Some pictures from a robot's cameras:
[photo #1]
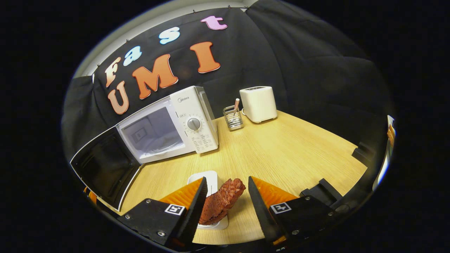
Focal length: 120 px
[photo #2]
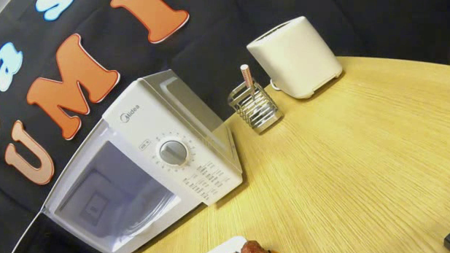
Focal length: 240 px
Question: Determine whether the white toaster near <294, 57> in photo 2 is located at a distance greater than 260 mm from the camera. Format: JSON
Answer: {"estimate": true}

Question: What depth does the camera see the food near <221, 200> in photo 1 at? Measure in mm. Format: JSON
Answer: {"estimate_mm": 127}

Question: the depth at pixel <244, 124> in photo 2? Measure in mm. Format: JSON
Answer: {"estimate_mm": 600}

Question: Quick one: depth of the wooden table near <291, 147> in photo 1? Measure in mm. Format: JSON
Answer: {"estimate_mm": 269}

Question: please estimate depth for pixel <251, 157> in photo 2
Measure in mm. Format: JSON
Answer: {"estimate_mm": 424}

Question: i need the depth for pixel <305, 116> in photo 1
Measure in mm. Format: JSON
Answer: {"estimate_mm": 662}

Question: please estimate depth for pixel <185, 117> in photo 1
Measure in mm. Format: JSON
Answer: {"estimate_mm": 306}

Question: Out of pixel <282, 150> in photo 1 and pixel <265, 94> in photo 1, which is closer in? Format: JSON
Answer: {"estimate": "pixel <282, 150> in photo 1"}

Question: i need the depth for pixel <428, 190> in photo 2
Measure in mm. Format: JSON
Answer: {"estimate_mm": 137}

